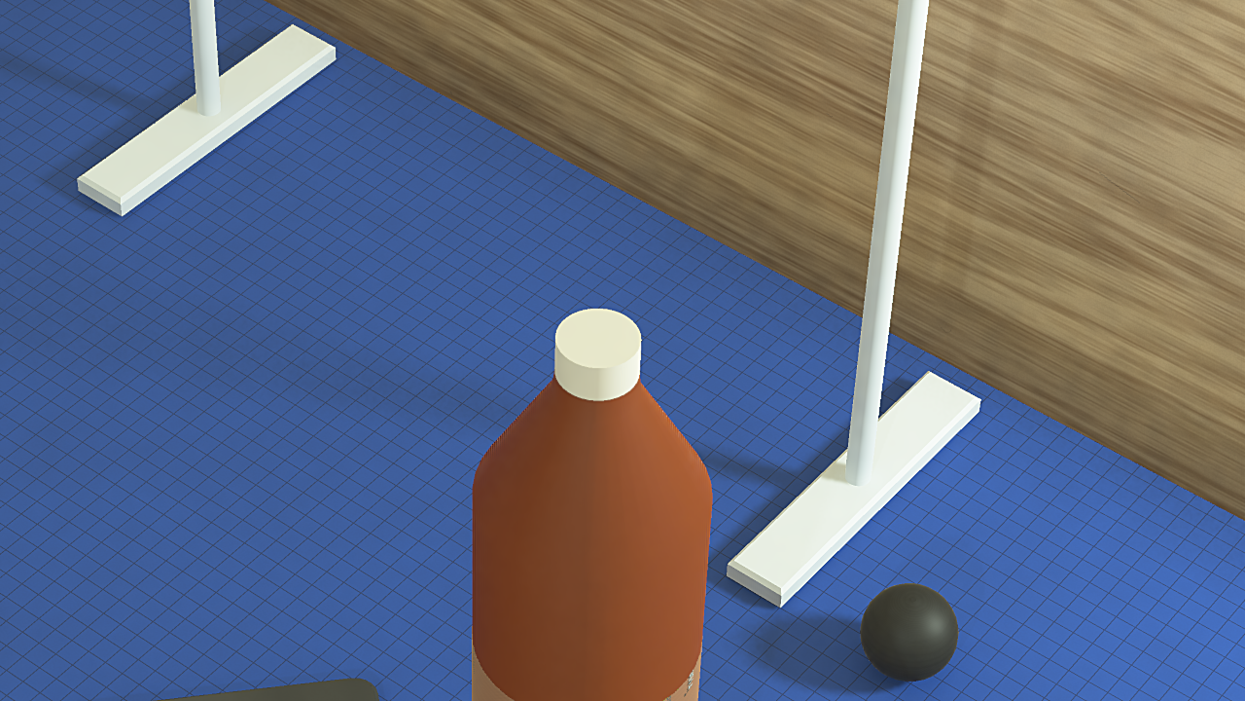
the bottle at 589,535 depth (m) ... 1.20
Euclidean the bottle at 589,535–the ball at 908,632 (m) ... 0.29
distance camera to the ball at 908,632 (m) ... 1.45
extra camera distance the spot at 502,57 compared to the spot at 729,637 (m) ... 0.36
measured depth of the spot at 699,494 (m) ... 1.22
